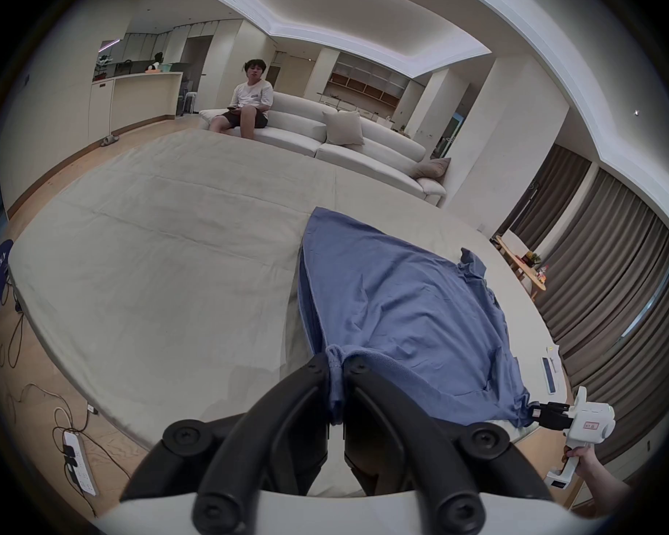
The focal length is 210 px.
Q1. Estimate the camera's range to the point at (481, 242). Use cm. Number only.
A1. 99.4

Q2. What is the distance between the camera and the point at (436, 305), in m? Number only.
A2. 0.415

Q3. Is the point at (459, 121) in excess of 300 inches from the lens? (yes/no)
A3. no

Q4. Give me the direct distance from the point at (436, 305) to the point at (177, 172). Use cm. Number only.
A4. 79.3

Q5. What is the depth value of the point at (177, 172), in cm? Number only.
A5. 46.4

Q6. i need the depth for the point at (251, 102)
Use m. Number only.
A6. 1.618

